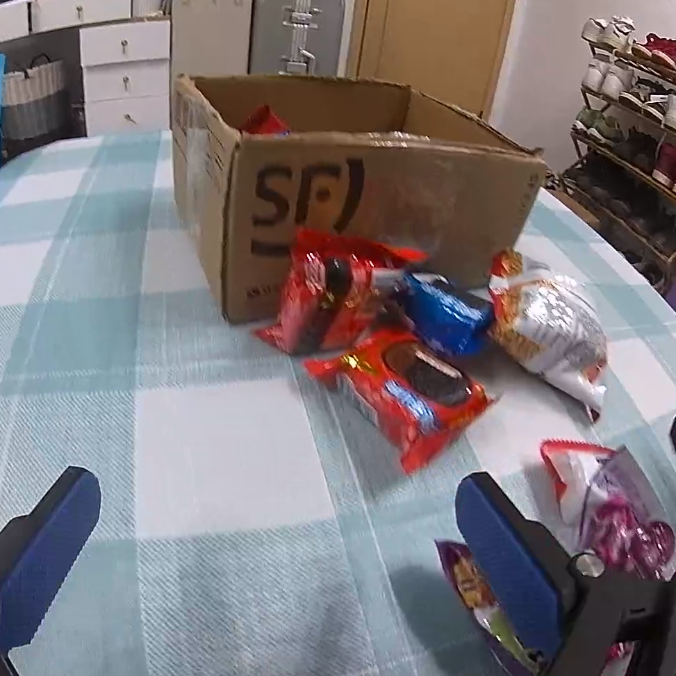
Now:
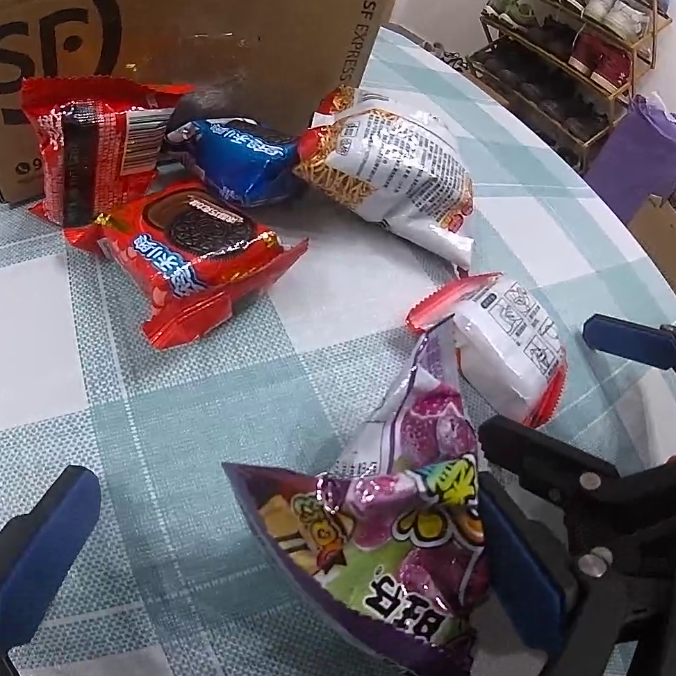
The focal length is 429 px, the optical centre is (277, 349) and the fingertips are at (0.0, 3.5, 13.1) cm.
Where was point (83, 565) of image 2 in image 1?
[332, 641]
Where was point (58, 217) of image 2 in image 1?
[291, 346]
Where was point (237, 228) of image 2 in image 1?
[458, 381]
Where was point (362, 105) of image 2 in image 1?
[531, 274]
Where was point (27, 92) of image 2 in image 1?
[300, 240]
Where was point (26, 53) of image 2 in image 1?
[284, 196]
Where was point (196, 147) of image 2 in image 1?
[406, 300]
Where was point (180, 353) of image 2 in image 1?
[407, 477]
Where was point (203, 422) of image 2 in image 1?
[427, 533]
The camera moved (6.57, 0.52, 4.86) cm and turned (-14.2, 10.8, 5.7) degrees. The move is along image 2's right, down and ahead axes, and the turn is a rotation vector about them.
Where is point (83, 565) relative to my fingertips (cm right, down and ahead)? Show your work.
In image 1: (332, 641)
Lens distortion: too large to triangulate
Depth ≈ 11.8 cm
Right of the camera ≈ -6.5 cm
Down from the camera ≈ 7.2 cm
From the fingertips = (right, down, depth) − fingertips = (-6.5, 7.2, 11.8) − (0.0, 3.5, 13.1) = (-6.5, 3.7, -1.3) cm
Between the fingers? no
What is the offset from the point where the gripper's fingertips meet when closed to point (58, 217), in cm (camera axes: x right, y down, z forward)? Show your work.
In image 1: (291, 346)
Lens distortion: too large to triangulate
Depth ≈ 18.3 cm
Right of the camera ≈ -10.7 cm
Down from the camera ≈ -6.4 cm
From the fingertips = (right, down, depth) − fingertips = (-10.7, -6.4, 18.3) − (0.0, 3.5, 13.1) = (-10.7, -9.9, 5.2) cm
Between the fingers? no
